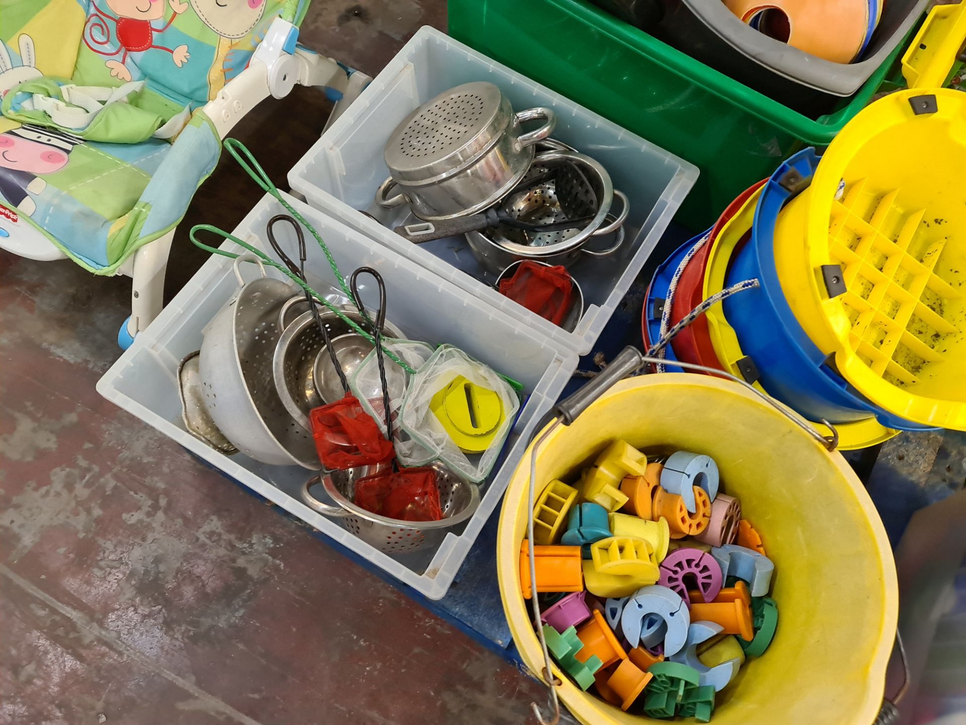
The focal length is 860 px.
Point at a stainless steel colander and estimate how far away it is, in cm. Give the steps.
Location: (459, 153)
Edge pixels: (376, 197), (548, 109)
Size in pixels = √((548 - 376)² + (197 - 109)²) = 193 px
Real size ≈ 21.9 cm
Depth = focal length × real size / size in pixels = 860 × 21.9 / 193 = 97.6 cm
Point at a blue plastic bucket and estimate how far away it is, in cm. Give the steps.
Location: (780, 322)
Edge pixels: (762, 189), (820, 419)
Size in pixels = √((820 - 762)² + (419 - 189)²) = 237 px
Real size ≈ 22.6 cm
Depth = focal length × real size / size in pixels = 860 × 22.6 / 237 = 82.0 cm
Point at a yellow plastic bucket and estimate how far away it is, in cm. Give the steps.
Location: (730, 338)
Edge pixels: (711, 247), (852, 448)
Size in pixels = √((852 - 711)² + (448 - 247)²) = 246 px
Real size ≈ 25.2 cm
Depth = focal length × real size / size in pixels = 860 × 25.2 / 246 = 88.1 cm
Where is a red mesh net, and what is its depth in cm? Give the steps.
Location: (401, 494)
Edge pixels: (355, 492), (438, 497)
Size in pixels = √((438 - 355)² + (497 - 492)²) = 83 px
Real size ≈ 8.9 cm
Depth = focal length × real size / size in pixels = 860 × 8.9 / 83 = 92.2 cm
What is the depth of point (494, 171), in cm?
97.3
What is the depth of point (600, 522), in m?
0.853
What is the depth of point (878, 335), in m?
0.882
